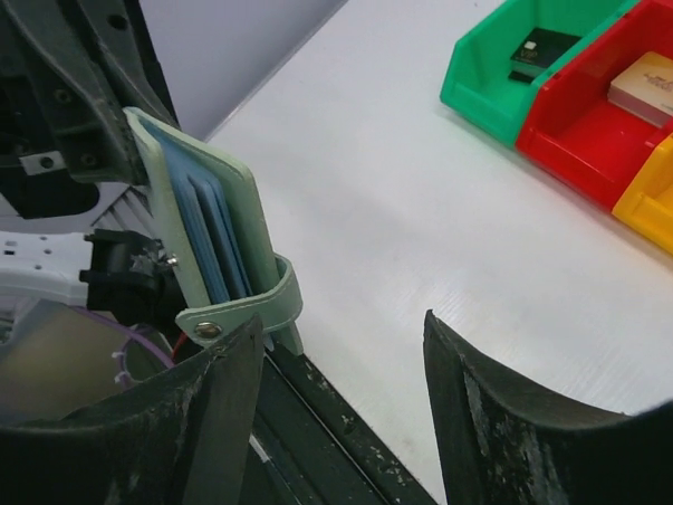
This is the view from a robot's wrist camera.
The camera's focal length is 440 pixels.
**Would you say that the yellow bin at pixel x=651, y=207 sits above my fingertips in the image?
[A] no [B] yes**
[B]

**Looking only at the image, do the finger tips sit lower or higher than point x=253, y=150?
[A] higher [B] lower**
[B]

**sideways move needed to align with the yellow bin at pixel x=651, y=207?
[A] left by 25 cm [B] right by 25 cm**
[B]

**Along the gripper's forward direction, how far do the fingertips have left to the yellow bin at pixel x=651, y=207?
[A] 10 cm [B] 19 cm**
[B]

